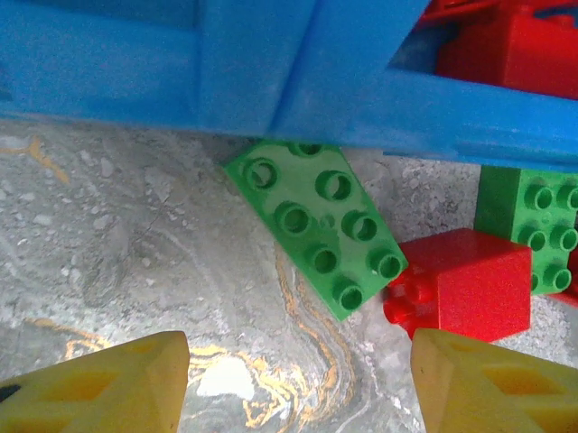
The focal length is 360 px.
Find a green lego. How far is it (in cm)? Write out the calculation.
Pixel: (303, 189)
Edges: (281, 245), (360, 185)
Span in pixels = sqrt((360 - 281)^2 + (245 - 185)^2) = 99 px
Real span ≈ 3.1 cm
Distance from the camera = focal length * real span / span in pixels = 360 * 3.1 / 99 = 11.3 cm
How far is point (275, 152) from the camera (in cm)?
10.1
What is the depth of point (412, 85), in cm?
6.5
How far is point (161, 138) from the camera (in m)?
0.109
